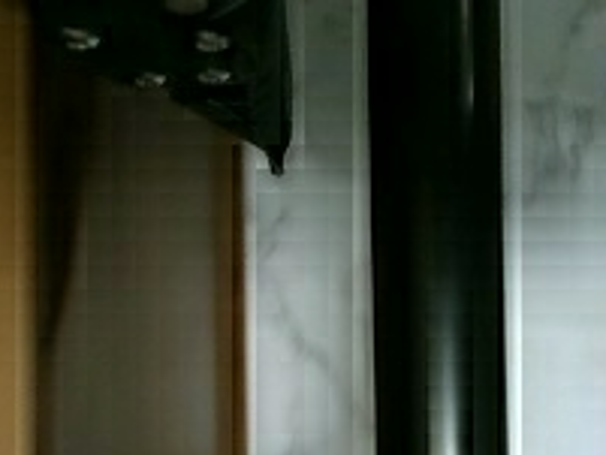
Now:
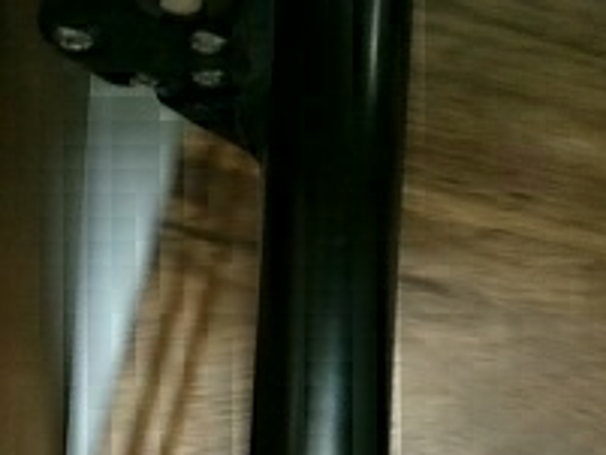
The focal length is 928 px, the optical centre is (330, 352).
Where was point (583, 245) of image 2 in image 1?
out of view
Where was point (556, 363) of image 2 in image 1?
out of view
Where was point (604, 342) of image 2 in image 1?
out of view
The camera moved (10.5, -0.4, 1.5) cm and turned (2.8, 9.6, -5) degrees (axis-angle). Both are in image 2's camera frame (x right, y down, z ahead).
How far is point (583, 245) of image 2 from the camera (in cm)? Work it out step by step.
In image 1: out of view, so can't triangulate
Estimated depth ≈ 21.1 cm
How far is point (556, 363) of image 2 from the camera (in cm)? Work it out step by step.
In image 1: out of view, so can't triangulate
Estimated depth ≈ 20.8 cm
